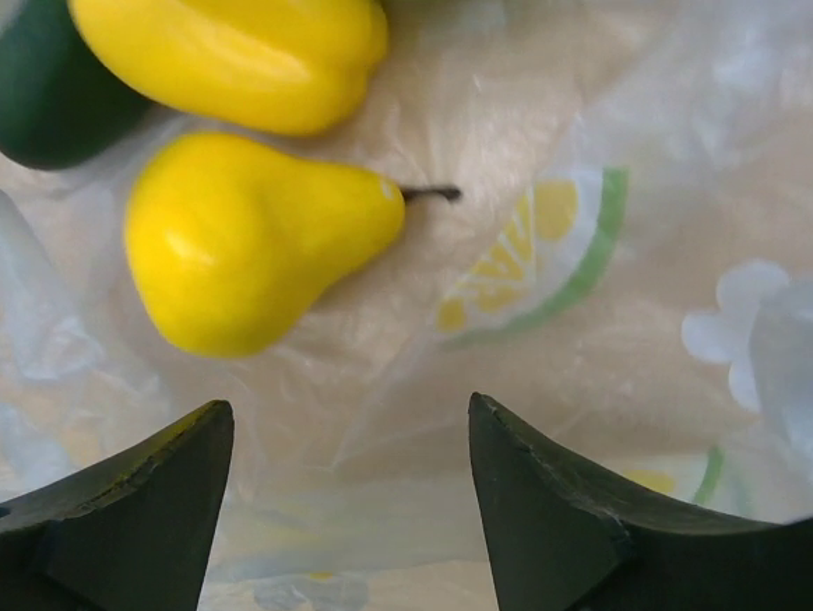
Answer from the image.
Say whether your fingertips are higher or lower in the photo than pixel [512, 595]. higher
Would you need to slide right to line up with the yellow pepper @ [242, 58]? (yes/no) no
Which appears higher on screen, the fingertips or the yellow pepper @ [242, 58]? the yellow pepper @ [242, 58]
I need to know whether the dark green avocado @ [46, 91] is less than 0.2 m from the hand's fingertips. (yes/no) yes
